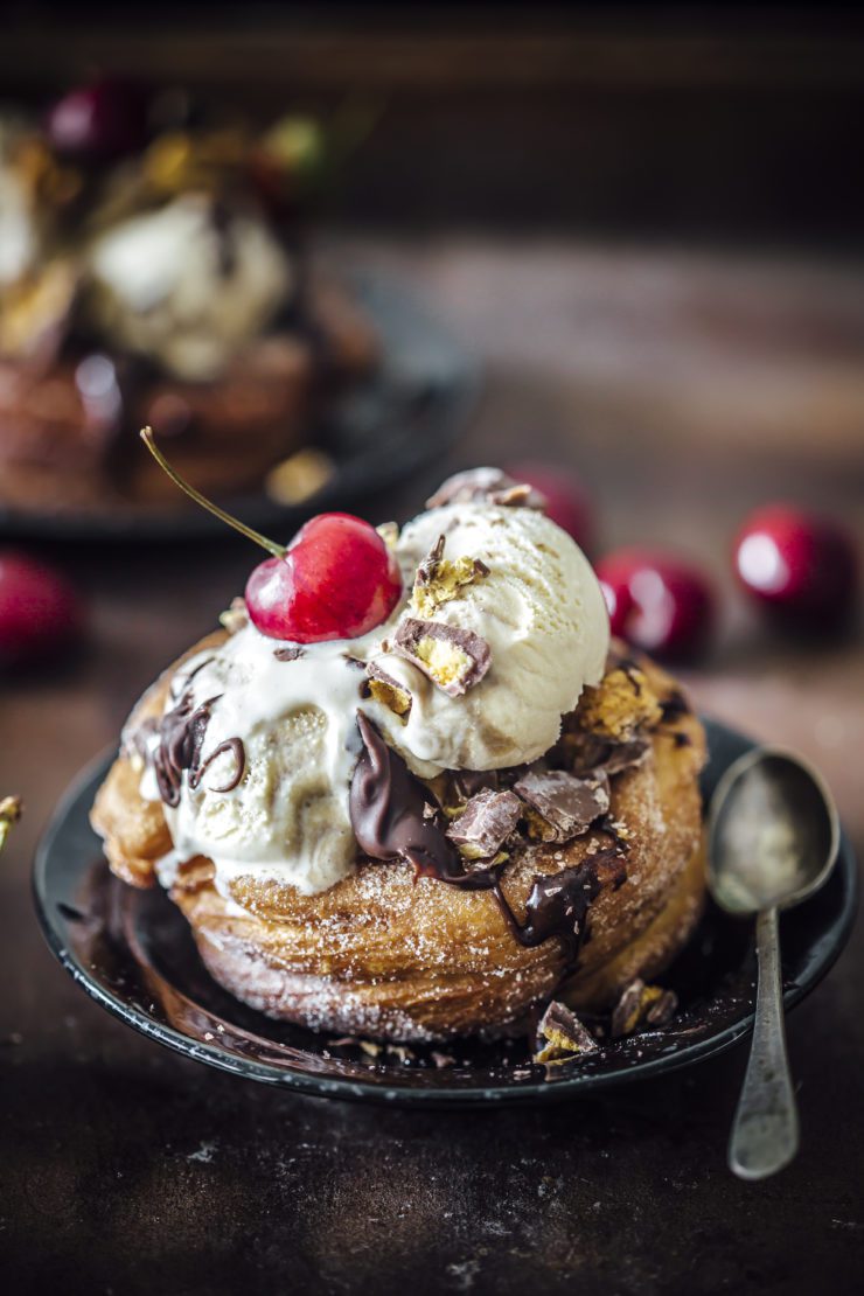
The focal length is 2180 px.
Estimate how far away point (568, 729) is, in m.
0.34
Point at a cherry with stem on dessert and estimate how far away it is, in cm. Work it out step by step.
Pixel: (312, 573)
Endpoints: (141, 438), (388, 614)
Apparent size = √((388 − 141)² + (614 − 438)²) = 303 px
True size ≈ 4.5 cm
Depth = focal length × true size / apparent size = 2180 × 4.5 / 303 = 32.4 cm
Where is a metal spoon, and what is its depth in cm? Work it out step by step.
Pixel: (764, 884)
Endpoints: (764, 1176), (771, 748)
Apparent size = √((771 − 764)² + (1176 − 748)²) = 428 px
True size ≈ 7.0 cm
Depth = focal length × true size / apparent size = 2180 × 7.0 / 428 = 35.7 cm
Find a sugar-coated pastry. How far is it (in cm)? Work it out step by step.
Pixel: (418, 780)
Endpoints: (92, 816), (703, 760)
Apparent size = √((703 − 92)² + (816 − 760)²) = 614 px
True size ≈ 9.1 cm
Depth = focal length × true size / apparent size = 2180 × 9.1 / 614 = 32.3 cm
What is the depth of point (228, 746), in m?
0.32
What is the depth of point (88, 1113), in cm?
33.2
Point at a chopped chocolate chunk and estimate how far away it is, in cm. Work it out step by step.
Pixel: (486, 490)
Endpoints: (438, 489), (544, 496)
Apparent size = √((544 − 438)² + (496 − 489)²) = 106 px
True size ≈ 1.7 cm
Depth = focal length × true size / apparent size = 2180 × 1.7 / 106 = 35.0 cm
